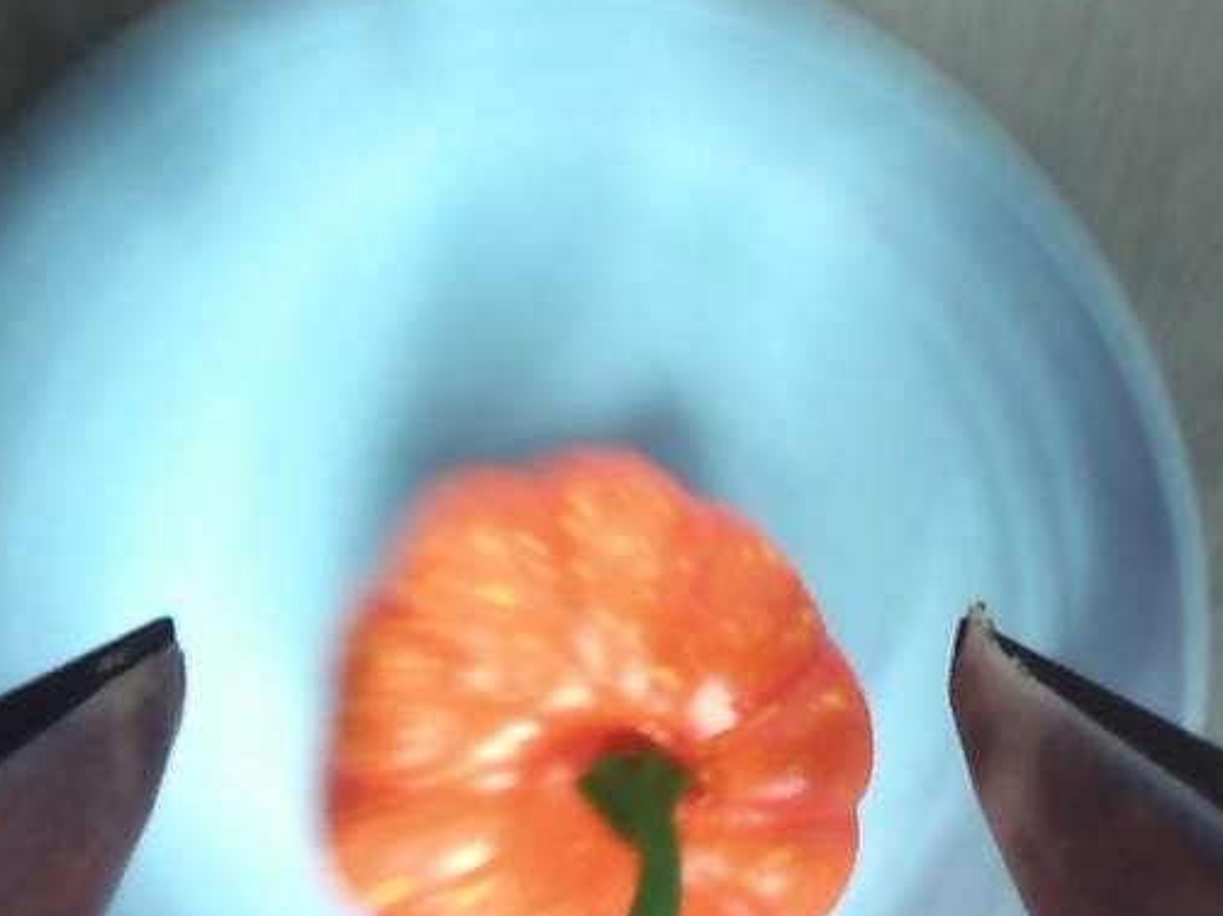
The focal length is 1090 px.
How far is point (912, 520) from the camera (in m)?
0.195
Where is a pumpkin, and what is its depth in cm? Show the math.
Position in the image: (590, 707)
Edge pixels: (334, 725), (872, 743)
Apparent span = sqrt((872 - 334)^2 + (743 - 725)^2) = 538 px
True span ≈ 7.0 cm
Distance = focal length * true span / apparent span = 1090 * 7.0 / 538 = 14.2 cm
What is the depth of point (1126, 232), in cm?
20.2
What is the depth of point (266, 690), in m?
0.191
